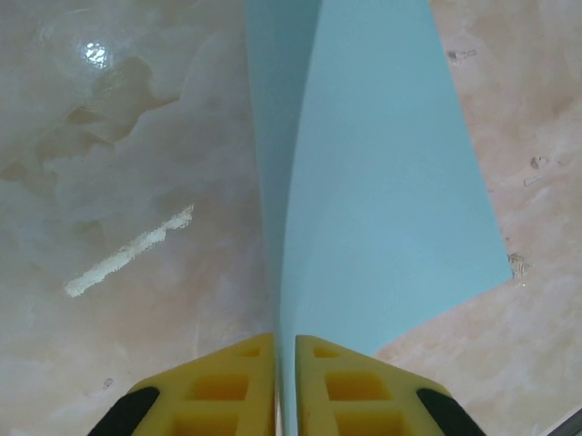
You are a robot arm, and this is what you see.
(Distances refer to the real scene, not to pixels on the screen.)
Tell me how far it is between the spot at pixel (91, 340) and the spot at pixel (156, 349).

2.9 cm

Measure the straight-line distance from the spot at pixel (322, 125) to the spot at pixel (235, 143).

4.1 cm

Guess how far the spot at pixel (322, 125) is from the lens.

16.8 cm

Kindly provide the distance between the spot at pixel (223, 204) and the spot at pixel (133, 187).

4.0 cm

